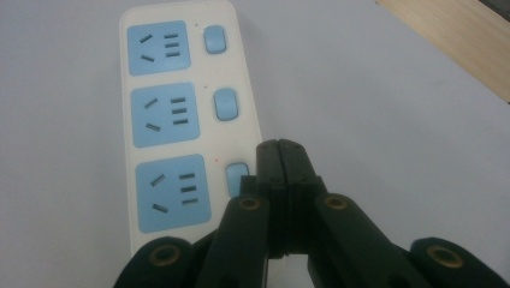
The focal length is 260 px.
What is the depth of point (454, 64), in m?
0.194
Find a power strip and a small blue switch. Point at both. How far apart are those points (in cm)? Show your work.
Power strip: pixel (191, 133), depth ≈ 13.7 cm
Small blue switch: pixel (214, 33), depth ≈ 15.3 cm
Gap across the image ≈ 6.1 cm
Depth gap = 15.3 - 13.7 = 1.6 cm
Total distance = sqrt(gap across the image^2 + depth gap^2) = sqrt(6.1^2 + 1.6^2) = 6.3 cm
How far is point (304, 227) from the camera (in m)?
0.080
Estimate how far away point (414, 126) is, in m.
0.177
